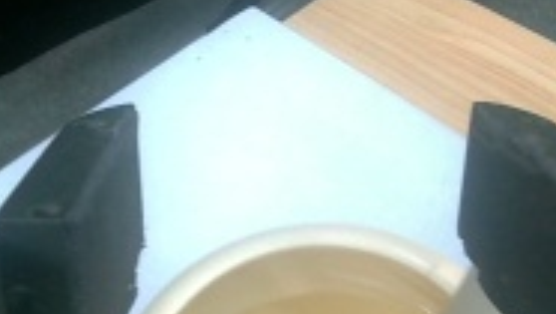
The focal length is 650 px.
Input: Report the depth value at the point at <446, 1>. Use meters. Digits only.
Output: 0.392
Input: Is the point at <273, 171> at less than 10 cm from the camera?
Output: No.
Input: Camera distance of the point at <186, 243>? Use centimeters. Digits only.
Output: 28.0
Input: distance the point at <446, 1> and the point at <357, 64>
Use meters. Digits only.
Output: 0.076
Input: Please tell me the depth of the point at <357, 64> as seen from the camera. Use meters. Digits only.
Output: 0.364
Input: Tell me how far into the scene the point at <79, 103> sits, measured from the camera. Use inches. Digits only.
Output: 52.2
